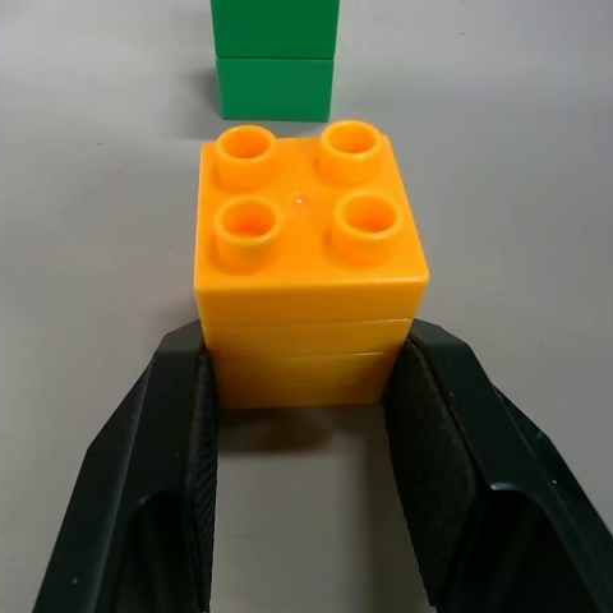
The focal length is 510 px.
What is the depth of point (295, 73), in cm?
13.6
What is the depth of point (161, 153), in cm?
14.2
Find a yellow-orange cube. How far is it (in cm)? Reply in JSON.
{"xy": [308, 256], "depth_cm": 7.5}
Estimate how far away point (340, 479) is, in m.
0.09
